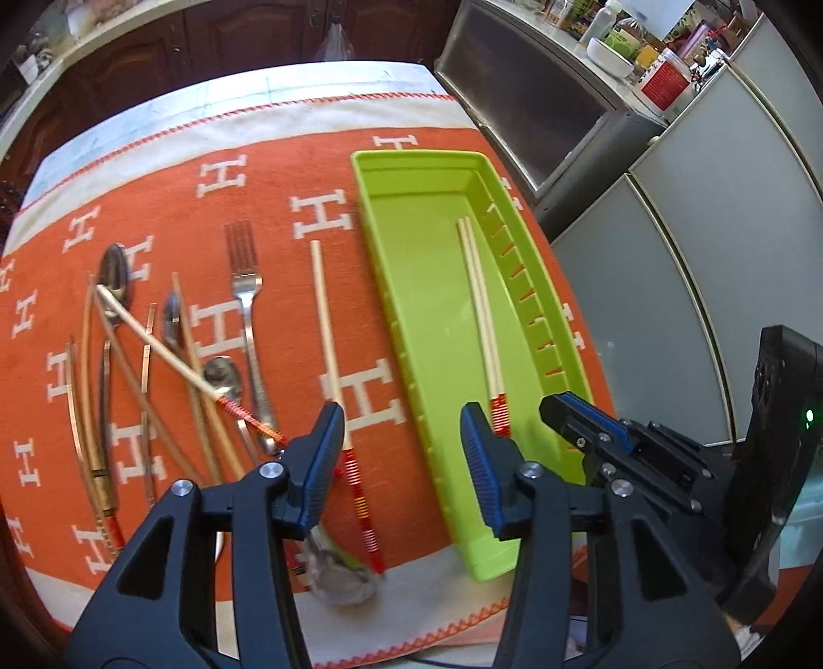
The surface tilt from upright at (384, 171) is 12 deg.
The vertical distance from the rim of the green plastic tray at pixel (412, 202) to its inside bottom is 1.8 in.
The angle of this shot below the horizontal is 67 deg.
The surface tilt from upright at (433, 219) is 89 deg.
